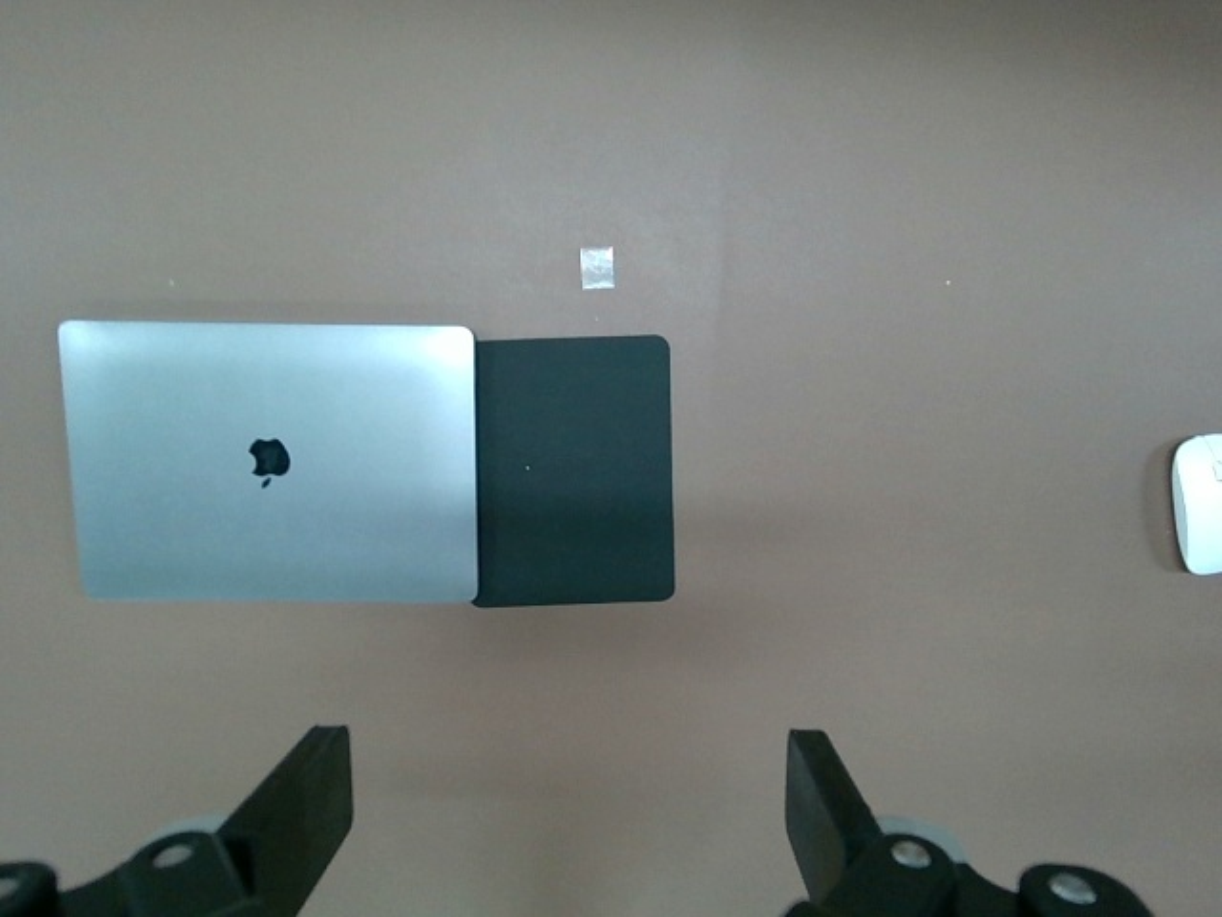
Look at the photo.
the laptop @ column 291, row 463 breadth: 207 millimeters
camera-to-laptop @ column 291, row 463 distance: 550 millimeters
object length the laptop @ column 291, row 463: 301 millimeters
